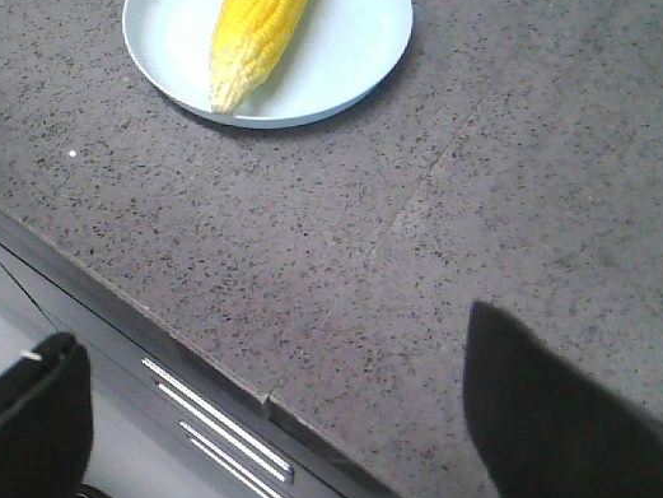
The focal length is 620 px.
Q1. how far left right up down to get on the plate at (349, 37)
Answer in mm. Answer in a sentence.
A1. The horizontal and vertical correction to target the plate at (349, 37) is 47 millimeters to the right and 27 millimeters up.

Q2. Is the plate at (349, 37) still farther away than 600 millimeters along the line the tool tip is pointing?
A2. nope

